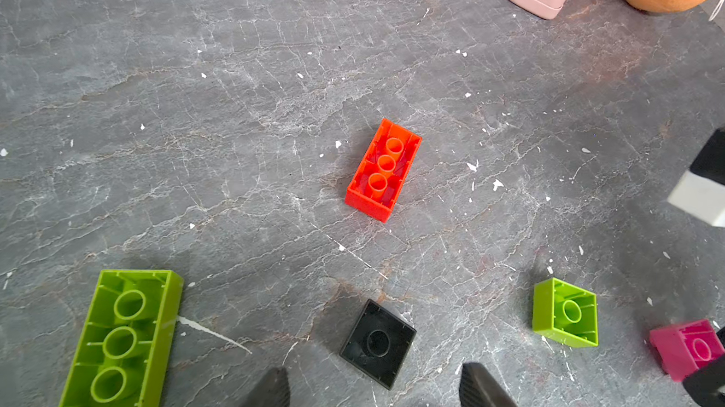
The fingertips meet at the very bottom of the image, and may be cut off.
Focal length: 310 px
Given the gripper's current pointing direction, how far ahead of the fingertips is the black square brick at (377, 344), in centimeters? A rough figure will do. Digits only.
6
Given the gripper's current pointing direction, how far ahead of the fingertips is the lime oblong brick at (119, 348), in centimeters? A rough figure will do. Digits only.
4
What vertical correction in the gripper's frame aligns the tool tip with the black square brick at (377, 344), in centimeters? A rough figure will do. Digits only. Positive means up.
-5
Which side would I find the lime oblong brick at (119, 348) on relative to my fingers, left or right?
left
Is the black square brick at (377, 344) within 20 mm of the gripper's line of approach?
no
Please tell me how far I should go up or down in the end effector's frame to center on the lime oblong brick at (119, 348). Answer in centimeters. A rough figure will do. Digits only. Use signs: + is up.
-3
